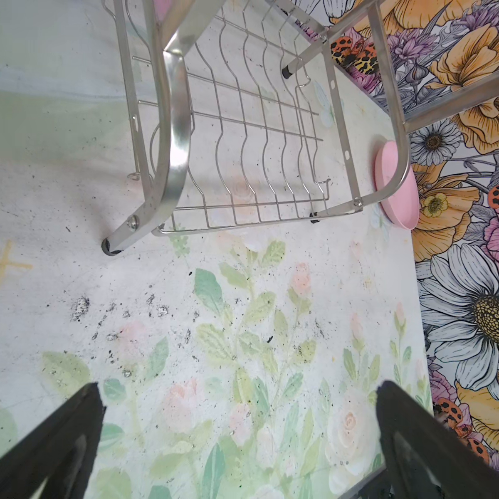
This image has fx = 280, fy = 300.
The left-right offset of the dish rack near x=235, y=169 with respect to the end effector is 0.003 m to the left.
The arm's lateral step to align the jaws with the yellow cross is 0.167 m to the left.
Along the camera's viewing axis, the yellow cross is 0.199 m out.
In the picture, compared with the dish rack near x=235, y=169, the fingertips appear lower.
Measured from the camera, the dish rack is 0.357 m away.
